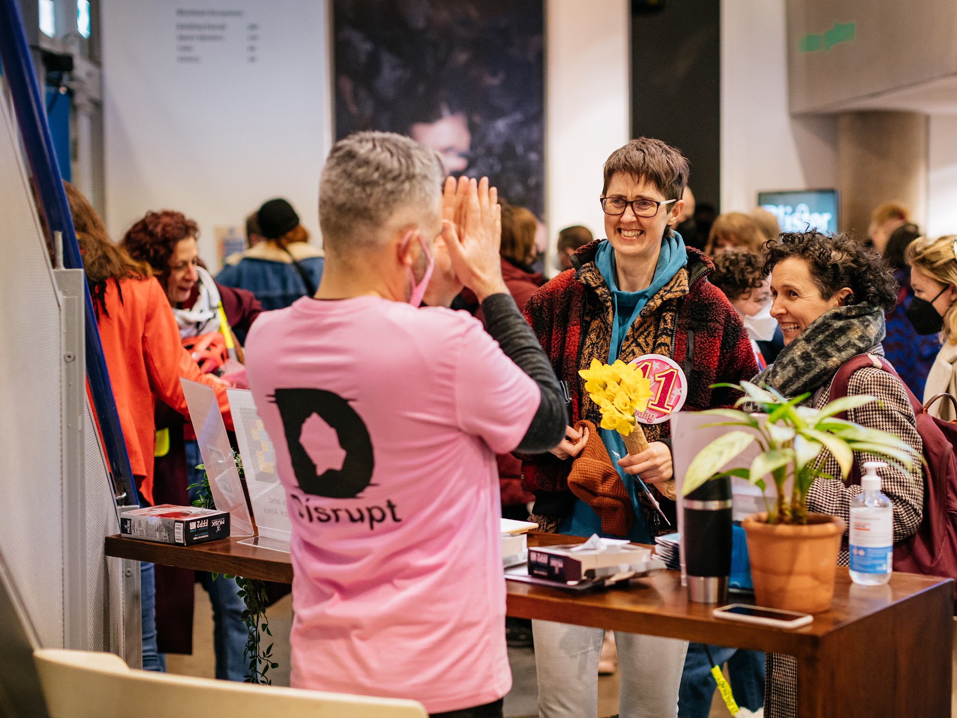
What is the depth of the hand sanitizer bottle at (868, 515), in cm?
186.4
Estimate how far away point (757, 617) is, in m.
1.660
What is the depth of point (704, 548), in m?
1.771
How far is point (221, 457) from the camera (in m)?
2.398
